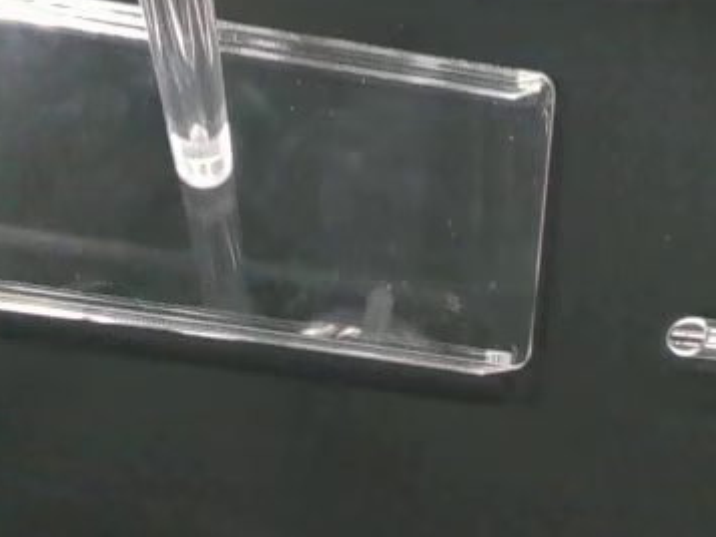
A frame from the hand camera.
**Distance between the surface at <293, 487> and the surface at <51, 213> please
(Unit: cm) Format: JSON**
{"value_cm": 10.3}

**depth from camera for the surface at <147, 405>
(Unit: cm) Format: JSON**
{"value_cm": 33.6}

**Quick one: depth of the surface at <51, 213>? (Unit: cm) Format: JSON**
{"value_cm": 35.4}

**Work out how far the surface at <496, 191> is from the surface at <650, 203>. (Unit: cm) Format: JSON**
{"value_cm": 4.8}

**Compute the depth of the surface at <650, 203> in camera coordinates. (Unit: cm) Format: JSON**
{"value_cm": 36.5}

**How far is the surface at <496, 191> from where the picture was taken? (Unit: cm) Format: JSON**
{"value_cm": 36.3}

**How far apart, point to point, are the surface at <305, 115> and the surface at <145, 79>? (Unit: cm) Format: JSON**
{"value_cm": 4.8}

**Need depth of the surface at <145, 79> from the camera. (Unit: cm) Format: JSON**
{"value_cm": 36.9}

